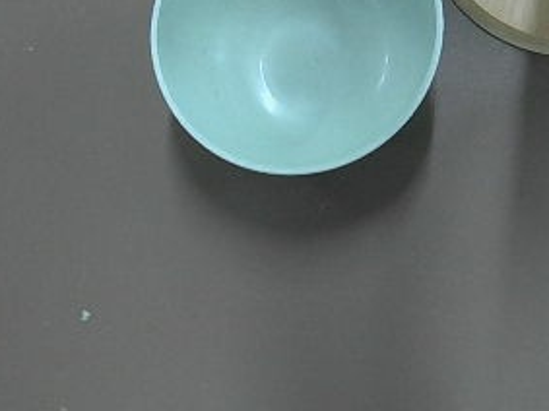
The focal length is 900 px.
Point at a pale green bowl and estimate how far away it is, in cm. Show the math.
Pixel: (299, 14)
Edges: (152, 31), (441, 31)
Apparent size = 441 - 152 = 289 px
Physical size: about 13.3 cm
Distance = focal length * physical size / apparent size = 900 * 13.3 / 289 = 41.4 cm
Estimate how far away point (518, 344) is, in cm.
43.4
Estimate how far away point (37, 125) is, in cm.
47.7
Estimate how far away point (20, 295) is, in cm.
46.9
